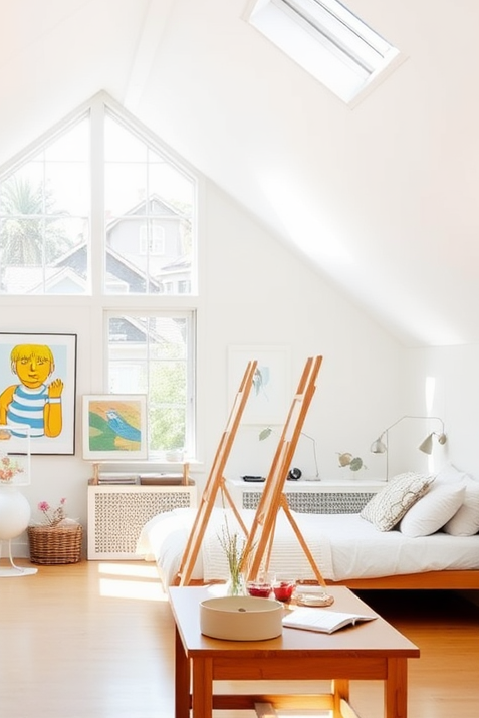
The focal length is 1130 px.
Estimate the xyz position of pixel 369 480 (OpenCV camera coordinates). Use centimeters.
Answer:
(104, 98, 916)

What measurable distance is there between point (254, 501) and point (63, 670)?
3.19 m

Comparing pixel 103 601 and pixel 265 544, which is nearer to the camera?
pixel 265 544

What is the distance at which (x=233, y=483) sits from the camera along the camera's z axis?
28.0 feet

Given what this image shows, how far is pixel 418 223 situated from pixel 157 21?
6.56 feet

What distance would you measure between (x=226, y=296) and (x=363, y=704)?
4665 millimetres

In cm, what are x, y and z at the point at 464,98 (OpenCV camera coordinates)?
(92, -106, 473)

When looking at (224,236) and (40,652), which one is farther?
(224,236)

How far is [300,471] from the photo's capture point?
907 centimetres

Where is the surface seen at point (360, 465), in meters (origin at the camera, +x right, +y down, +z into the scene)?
(0.96, 0.86, 9.15)

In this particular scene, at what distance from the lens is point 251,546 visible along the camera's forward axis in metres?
5.73

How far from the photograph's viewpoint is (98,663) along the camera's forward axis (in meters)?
5.55

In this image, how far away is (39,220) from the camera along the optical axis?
9100mm

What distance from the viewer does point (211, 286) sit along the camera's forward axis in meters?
9.18

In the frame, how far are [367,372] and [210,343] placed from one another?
1302mm

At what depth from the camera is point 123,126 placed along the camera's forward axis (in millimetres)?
9227

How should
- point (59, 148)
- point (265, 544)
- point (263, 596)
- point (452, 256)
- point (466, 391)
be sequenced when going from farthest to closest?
1. point (59, 148)
2. point (466, 391)
3. point (452, 256)
4. point (265, 544)
5. point (263, 596)

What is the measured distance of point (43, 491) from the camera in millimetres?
8881

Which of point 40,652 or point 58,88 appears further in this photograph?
point 58,88

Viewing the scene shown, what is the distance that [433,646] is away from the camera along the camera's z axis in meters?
6.24

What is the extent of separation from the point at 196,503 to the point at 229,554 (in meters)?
4.62

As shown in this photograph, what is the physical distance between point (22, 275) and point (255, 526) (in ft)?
14.4

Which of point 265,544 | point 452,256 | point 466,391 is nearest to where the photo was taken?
point 265,544
